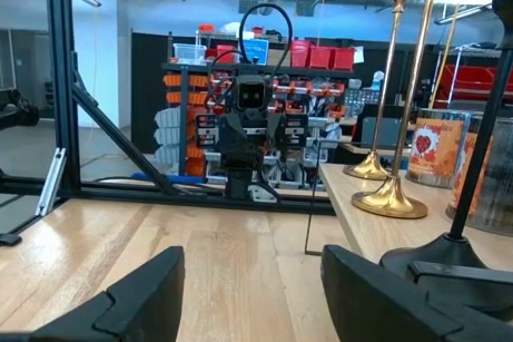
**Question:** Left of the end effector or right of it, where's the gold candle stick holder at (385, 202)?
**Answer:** right

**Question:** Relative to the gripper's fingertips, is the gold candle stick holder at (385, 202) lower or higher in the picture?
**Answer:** higher

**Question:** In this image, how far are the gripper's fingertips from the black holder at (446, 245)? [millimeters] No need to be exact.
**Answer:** 147 mm

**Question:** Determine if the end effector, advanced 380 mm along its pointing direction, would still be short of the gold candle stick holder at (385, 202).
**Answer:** nope

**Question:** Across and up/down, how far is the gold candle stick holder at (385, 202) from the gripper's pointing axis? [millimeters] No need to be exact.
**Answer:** right: 141 mm, down: 62 mm

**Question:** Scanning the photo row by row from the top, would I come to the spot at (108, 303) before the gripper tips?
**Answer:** nope

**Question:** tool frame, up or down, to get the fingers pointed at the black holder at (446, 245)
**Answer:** down

